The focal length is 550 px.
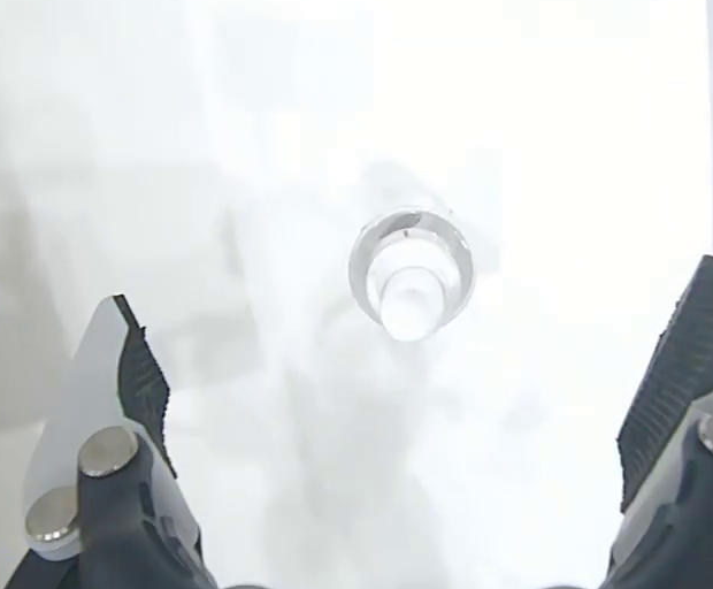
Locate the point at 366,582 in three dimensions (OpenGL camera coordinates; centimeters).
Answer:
(0.5, -15.3, -31.5)

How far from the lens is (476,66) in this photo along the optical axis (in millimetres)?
237

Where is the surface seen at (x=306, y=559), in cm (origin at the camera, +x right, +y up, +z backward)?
(-2.7, -13.9, -31.4)

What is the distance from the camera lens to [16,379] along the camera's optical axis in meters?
0.301

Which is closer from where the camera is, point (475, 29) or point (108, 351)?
point (108, 351)

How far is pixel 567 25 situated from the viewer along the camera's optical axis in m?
0.227

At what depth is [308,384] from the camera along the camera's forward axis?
28.7cm

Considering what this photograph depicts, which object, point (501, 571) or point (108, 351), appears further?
point (501, 571)

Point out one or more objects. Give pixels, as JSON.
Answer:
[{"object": "clear bottle", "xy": [409, 276]}]

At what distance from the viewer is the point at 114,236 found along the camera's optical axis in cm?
27.6

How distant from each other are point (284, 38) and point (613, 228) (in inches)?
6.90

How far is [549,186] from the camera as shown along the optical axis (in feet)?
0.815

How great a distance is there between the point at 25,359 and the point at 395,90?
222mm

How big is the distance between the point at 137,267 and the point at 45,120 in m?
0.078

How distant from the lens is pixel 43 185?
0.272 meters

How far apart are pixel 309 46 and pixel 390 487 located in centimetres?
21.9

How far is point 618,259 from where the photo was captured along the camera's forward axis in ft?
0.836

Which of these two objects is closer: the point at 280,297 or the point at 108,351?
the point at 108,351
